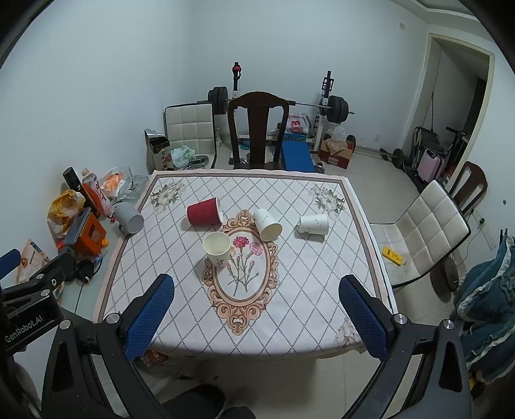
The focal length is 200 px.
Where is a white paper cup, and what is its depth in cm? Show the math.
Position in the image: (313, 224)
Edges: (298, 224), (328, 224)
Apparent size = 328 - 298 = 30 px
Actual size ≈ 9.3 cm
Distance from the camera = focal length · actual size / apparent size = 200 · 9.3 / 30 = 62.0 cm
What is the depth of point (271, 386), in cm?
78.8
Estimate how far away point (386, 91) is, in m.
1.777
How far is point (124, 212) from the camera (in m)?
0.567
